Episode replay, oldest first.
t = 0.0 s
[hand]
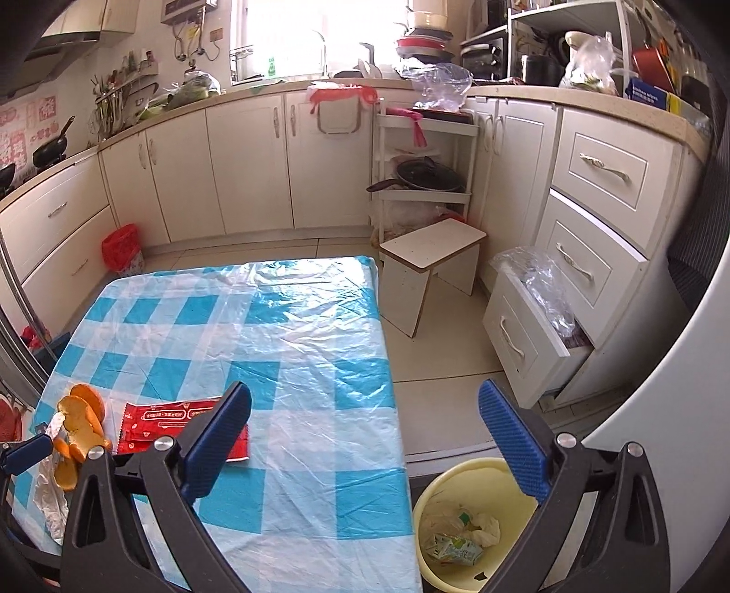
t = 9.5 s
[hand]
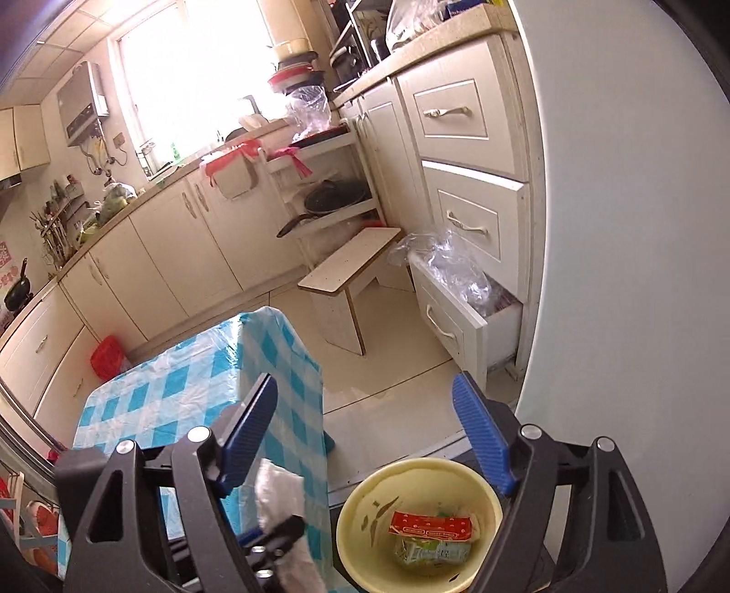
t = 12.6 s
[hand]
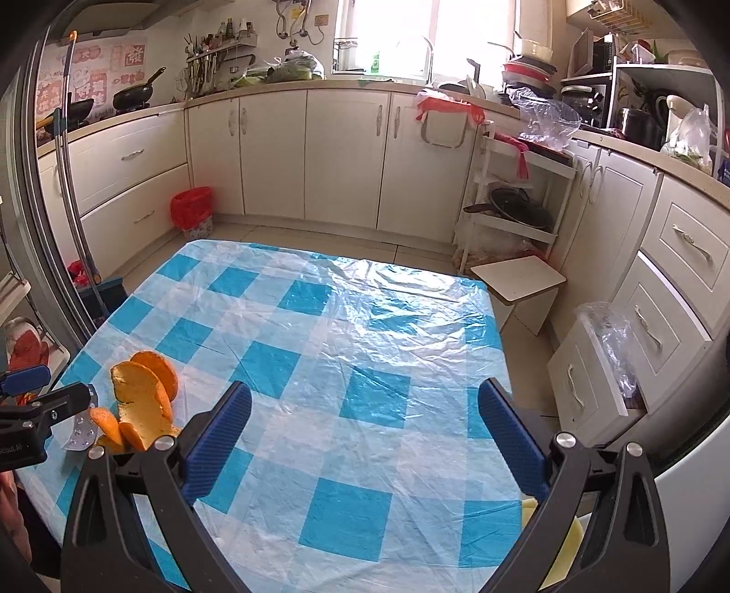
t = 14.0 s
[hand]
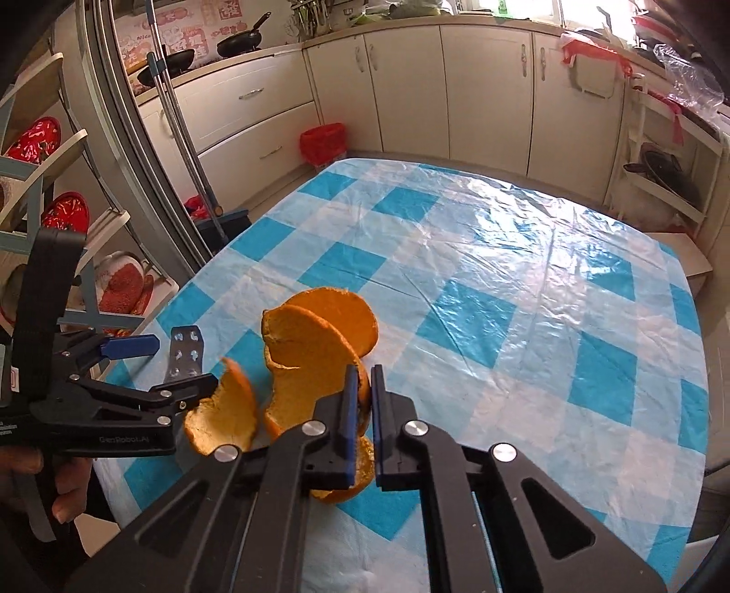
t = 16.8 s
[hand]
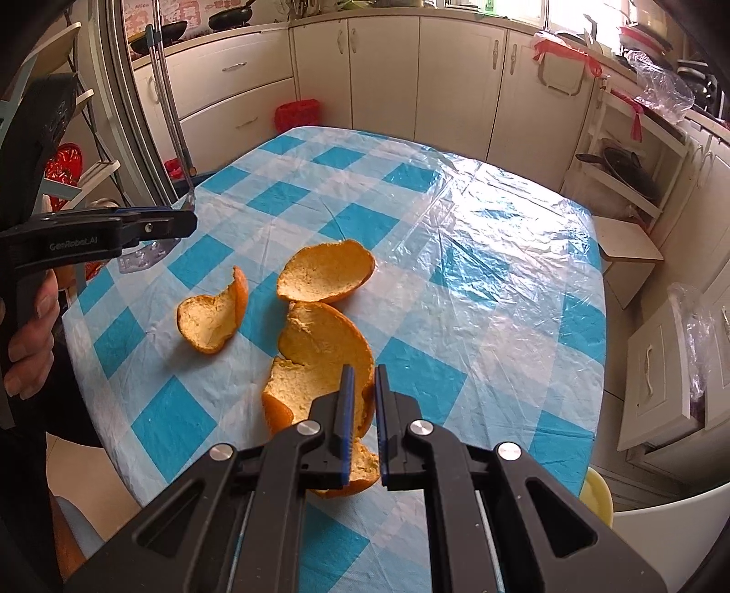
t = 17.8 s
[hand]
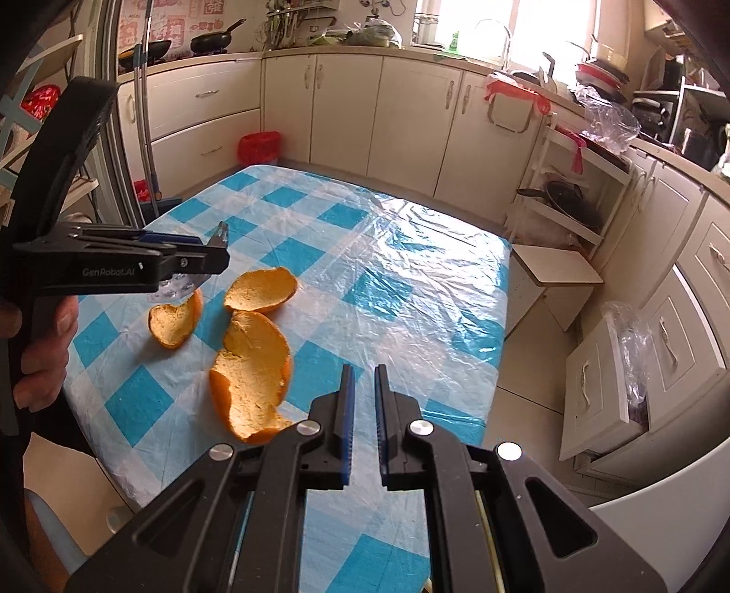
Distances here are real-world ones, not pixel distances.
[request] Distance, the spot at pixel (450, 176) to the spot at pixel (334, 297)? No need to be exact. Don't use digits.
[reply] forty-six inches
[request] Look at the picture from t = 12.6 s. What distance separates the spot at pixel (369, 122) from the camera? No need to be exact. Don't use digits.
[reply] forty inches
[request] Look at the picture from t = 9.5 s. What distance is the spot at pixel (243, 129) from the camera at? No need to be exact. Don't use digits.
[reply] forty-three inches
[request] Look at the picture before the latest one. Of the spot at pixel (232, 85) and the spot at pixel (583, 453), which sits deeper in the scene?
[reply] the spot at pixel (232, 85)
